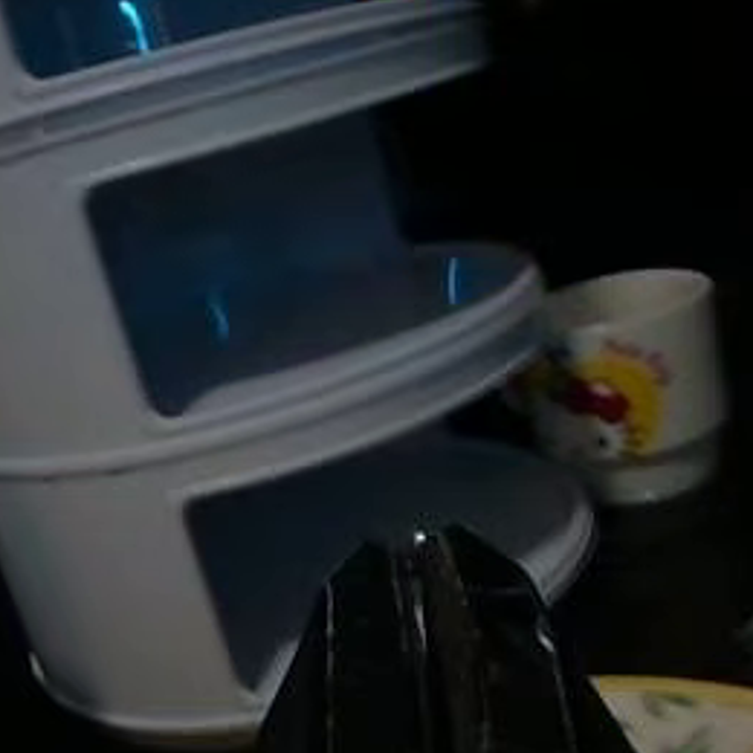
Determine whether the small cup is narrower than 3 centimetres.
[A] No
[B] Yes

[A] No

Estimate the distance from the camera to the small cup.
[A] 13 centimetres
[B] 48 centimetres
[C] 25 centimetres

[B] 48 centimetres

